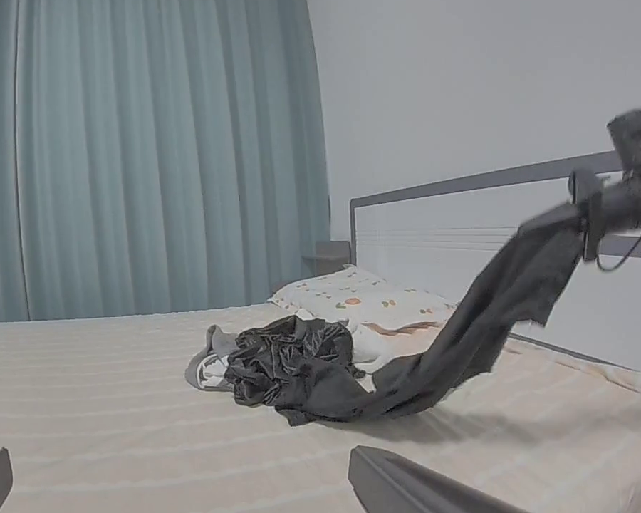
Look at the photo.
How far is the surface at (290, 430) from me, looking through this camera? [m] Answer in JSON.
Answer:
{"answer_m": 0.59}
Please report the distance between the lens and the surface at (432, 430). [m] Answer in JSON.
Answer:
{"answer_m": 0.59}
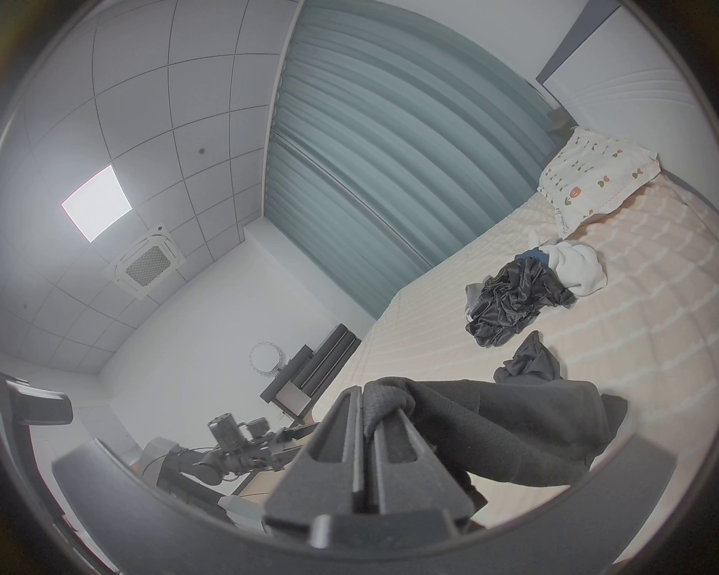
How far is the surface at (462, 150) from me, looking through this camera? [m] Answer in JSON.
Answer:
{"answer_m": 1.15}
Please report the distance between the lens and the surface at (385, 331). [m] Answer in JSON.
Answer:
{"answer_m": 1.43}
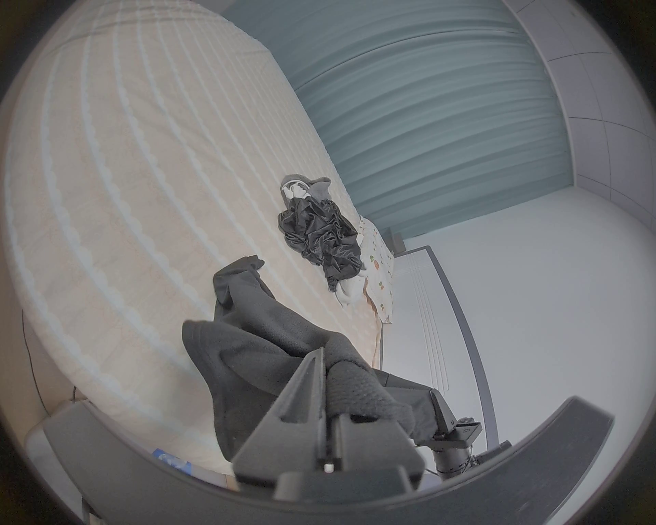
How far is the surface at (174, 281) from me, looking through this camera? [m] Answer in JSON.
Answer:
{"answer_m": 0.19}
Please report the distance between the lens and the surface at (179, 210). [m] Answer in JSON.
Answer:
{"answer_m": 0.21}
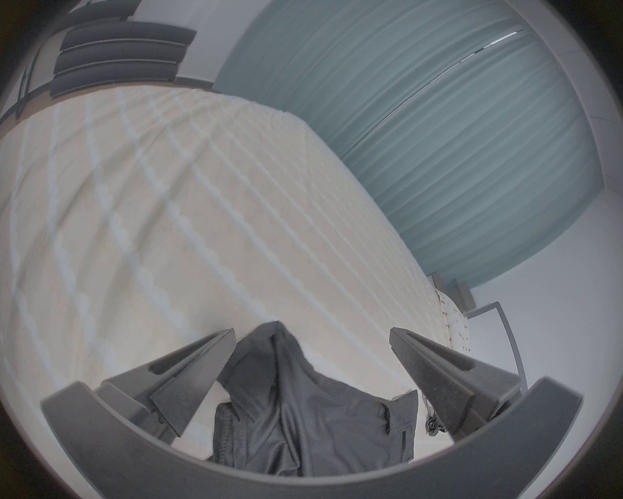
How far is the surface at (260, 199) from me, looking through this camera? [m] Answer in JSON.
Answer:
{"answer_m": 0.30}
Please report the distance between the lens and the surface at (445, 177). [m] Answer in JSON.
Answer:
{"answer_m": 0.97}
